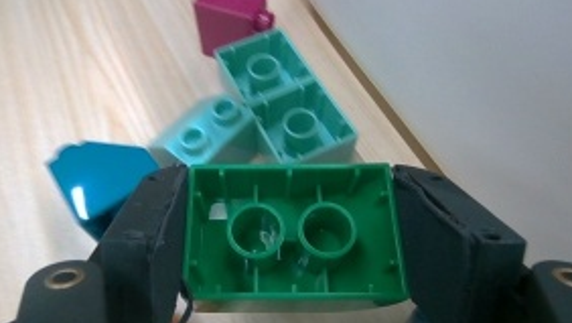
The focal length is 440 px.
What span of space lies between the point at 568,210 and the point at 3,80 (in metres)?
0.238

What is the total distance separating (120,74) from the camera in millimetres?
209

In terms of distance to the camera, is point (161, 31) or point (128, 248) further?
point (161, 31)

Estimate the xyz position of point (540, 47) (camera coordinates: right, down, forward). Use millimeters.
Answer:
(60, -27, 110)

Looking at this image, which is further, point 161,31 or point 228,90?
point 161,31

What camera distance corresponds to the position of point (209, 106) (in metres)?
0.159

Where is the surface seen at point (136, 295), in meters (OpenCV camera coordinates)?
(-0.024, 0.022, 0.069)

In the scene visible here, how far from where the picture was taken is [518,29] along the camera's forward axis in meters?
0.114

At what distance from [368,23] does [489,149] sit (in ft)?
0.225

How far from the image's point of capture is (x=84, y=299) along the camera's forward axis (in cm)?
6.0

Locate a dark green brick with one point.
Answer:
(293,230)

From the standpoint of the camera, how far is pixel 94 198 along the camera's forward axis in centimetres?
14.1

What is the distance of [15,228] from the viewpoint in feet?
0.550

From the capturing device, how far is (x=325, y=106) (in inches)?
6.90

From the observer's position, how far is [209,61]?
0.214 m

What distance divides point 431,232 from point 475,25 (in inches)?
2.77

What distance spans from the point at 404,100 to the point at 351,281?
0.322 feet

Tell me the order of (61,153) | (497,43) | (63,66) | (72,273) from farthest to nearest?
1. (63,66)
2. (61,153)
3. (497,43)
4. (72,273)
